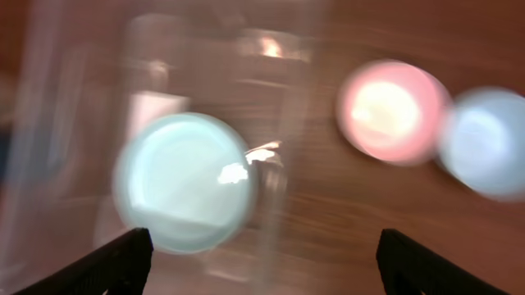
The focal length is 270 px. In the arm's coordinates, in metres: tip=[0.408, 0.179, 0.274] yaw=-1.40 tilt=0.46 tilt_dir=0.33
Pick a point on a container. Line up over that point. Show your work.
Container: pixel (217, 52)
Going straight down, the gripper lands at: (276, 175)
Offset right in the image: about -0.088 m
Offset up in the image: about 0.180 m
Image right, in the arm's axes = (cos(yaw), sin(yaw)) = (cos(-1.40), sin(-1.40)) = (0.170, -0.985)
Image up, in the arm's axes = (-sin(yaw), cos(yaw)) = (0.985, 0.170)
Move = offset right * image right + offset up * image up = -0.088 * (0.170, -0.985) + 0.180 * (0.985, 0.170) = (0.162, 0.117) m
New position = tip + move = (0.408, 0.179) + (0.162, 0.117) = (0.570, 0.296) m
Length of the move = sqrt(0.162^2 + 0.117^2) = 0.200 m
Lined up to begin with (within 0.02 m)? 0.200 >= 0.02, so no
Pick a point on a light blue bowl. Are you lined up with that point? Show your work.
Light blue bowl: pixel (186, 177)
Going straight down, the gripper lands at: (276, 175)
Offset right in the image: about -0.123 m
Offset up in the image: about -0.003 m
Image right, in the arm's axes = (cos(yaw), sin(yaw)) = (cos(-1.40), sin(-1.40)) = (0.170, -0.985)
Image up, in the arm's axes = (-sin(yaw), cos(yaw)) = (0.985, 0.170)
Move = offset right * image right + offset up * image up = -0.123 * (0.170, -0.985) + (-0.003) * (0.985, 0.170) = (-0.024, 0.121) m
New position = tip + move = (0.408, 0.179) + (-0.024, 0.121) = (0.384, 0.300) m
Length of the move = sqrt((-0.024)^2 + 0.121^2) = 0.123 m
Lined up (within 0.02 m)? 0.123 >= 0.02, so no
